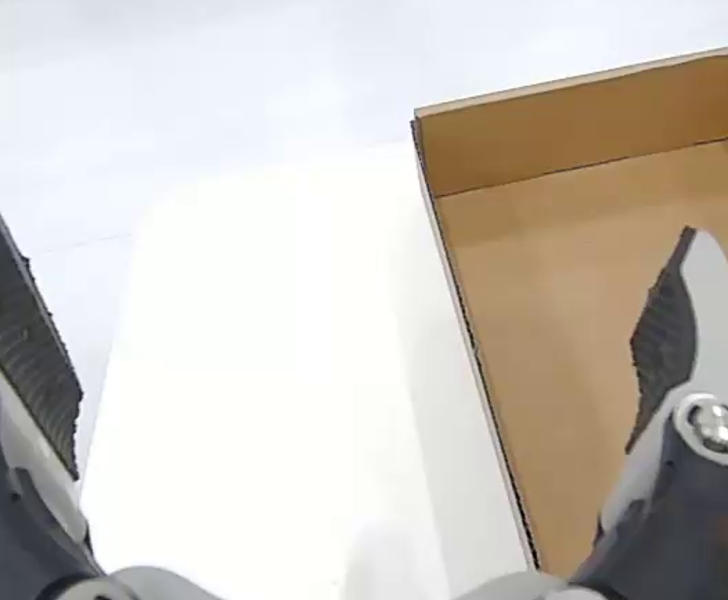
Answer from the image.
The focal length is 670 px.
The distance from the camera to point 136,339 minus the distance to point 404,503 comes out to 0.066 m.
In this image, point 317,132 is behind point 532,278 by roughly 1.237 m.
The distance from the camera to point 595,380 is 0.330 m.
The camera sees point 374,573 at a depth of 0.295 m.
